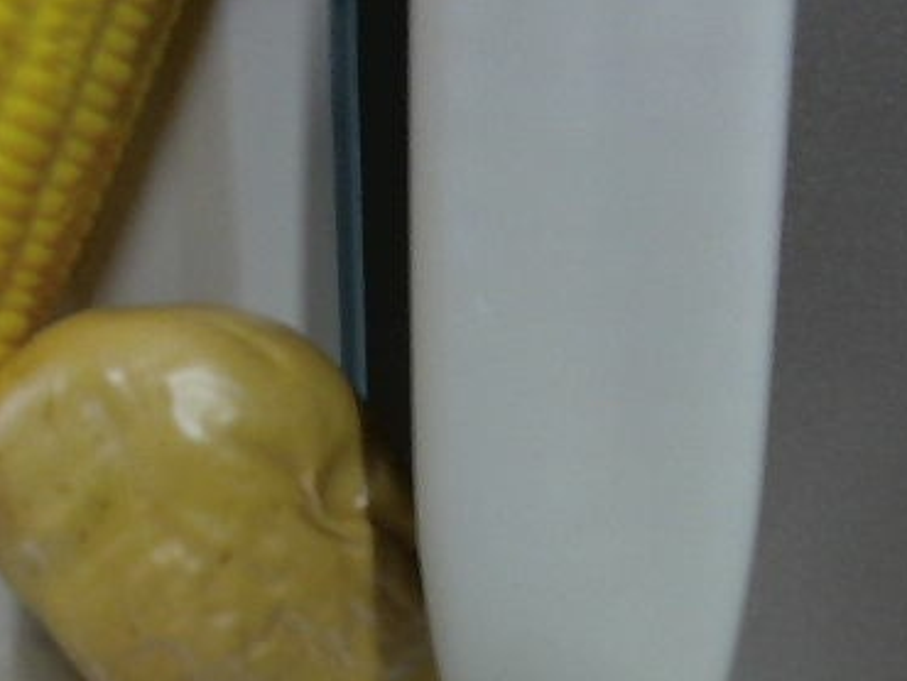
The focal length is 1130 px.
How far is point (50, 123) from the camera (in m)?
0.148
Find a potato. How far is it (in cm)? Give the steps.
Position in the image: (187, 503)
Opposite edges: (76, 667), (400, 482)
Size in pixels = √((400 - 76)² + (667 - 482)²) = 373 px
Physical size ≈ 5.1 cm
Distance from the camera = focal length · physical size / size in pixels = 1130 · 5.1 / 373 = 15.5 cm
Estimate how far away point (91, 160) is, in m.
0.157
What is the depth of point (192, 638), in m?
0.147
